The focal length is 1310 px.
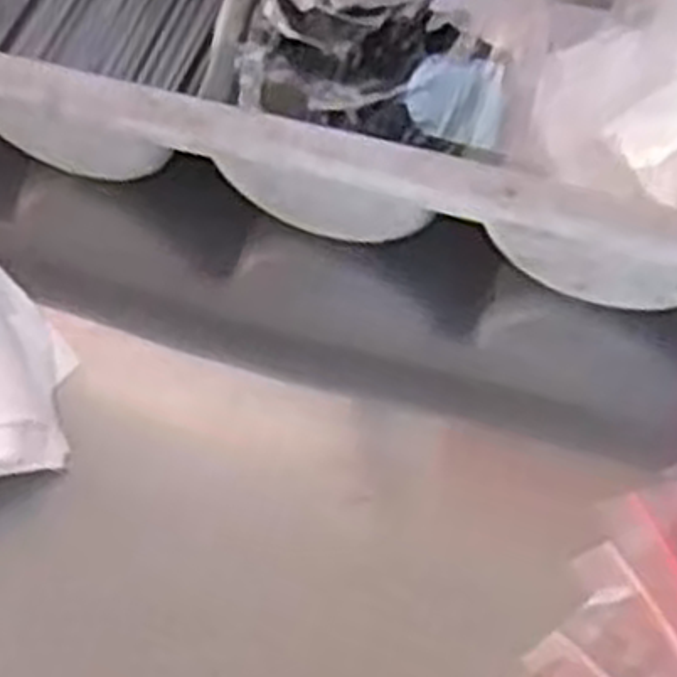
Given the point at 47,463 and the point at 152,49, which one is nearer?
the point at 47,463

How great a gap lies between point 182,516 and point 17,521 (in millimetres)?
68

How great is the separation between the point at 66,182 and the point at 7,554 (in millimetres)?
193

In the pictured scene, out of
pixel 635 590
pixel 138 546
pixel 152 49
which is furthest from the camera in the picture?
pixel 152 49

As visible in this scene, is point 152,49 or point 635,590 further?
point 152,49

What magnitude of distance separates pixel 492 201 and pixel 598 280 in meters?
0.081

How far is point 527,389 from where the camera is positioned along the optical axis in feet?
2.001

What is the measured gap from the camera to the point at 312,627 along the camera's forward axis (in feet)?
1.659

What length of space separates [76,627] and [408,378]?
20.0 cm

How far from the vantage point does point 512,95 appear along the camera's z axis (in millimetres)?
537

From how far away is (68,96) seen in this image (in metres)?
0.513

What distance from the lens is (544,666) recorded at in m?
0.468

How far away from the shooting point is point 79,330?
1.849 ft

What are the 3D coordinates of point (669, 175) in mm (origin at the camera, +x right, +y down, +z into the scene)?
(127, -63, 503)

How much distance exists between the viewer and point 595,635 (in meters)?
0.469

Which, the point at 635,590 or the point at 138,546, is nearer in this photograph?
the point at 635,590

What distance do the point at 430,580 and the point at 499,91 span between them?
0.199m

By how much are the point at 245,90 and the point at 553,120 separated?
130 mm

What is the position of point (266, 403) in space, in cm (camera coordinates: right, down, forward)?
(-3.0, 2.7, 54.5)

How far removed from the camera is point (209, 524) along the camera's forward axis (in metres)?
0.525

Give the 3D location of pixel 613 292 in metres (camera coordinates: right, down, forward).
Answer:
(0.112, -0.019, 0.535)

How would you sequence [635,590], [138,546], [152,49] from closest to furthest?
1. [635,590]
2. [138,546]
3. [152,49]

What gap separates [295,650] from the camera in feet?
1.651
